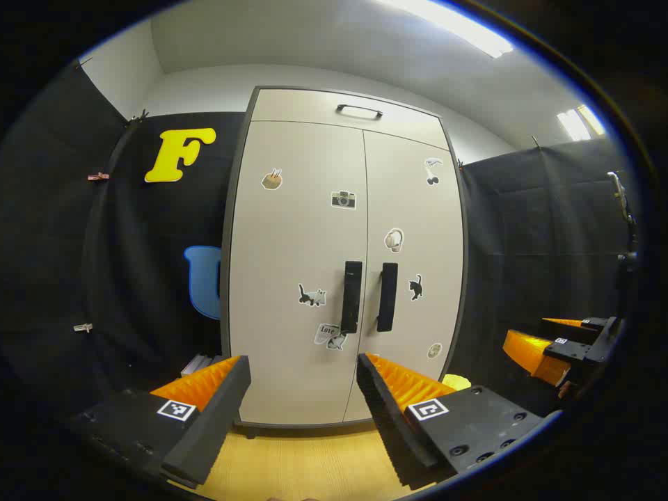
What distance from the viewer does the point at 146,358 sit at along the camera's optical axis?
57.7cm

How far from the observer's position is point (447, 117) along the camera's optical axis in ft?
3.858

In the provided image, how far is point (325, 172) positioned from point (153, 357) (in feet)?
3.327

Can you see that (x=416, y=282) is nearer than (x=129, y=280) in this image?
Yes

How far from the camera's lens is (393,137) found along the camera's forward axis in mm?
456

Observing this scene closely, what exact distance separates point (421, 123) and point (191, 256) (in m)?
0.908

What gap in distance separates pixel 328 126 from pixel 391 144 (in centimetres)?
14.9

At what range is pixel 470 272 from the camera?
0.887 m

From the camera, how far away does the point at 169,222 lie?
0.664m

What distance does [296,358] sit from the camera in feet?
1.252

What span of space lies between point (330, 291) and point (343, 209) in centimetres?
17.5

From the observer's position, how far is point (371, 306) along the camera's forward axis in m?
0.414

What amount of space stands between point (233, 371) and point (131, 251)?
0.845 m

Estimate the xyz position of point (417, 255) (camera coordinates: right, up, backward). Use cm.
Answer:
(17.3, -1.0, -44.1)

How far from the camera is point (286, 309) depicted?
1.253ft

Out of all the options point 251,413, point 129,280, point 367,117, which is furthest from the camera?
point 129,280

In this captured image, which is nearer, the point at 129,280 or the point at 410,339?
the point at 410,339

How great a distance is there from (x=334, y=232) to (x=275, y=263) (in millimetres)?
125

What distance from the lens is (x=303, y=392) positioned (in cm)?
38.1

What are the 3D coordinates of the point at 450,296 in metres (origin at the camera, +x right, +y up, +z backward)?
(0.271, -0.117, -0.453)

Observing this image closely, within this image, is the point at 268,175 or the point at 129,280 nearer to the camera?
the point at 268,175

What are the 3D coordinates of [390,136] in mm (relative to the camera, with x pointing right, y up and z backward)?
(144, 304, -454)

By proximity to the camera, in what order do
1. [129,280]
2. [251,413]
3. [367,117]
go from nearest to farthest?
[251,413] < [367,117] < [129,280]
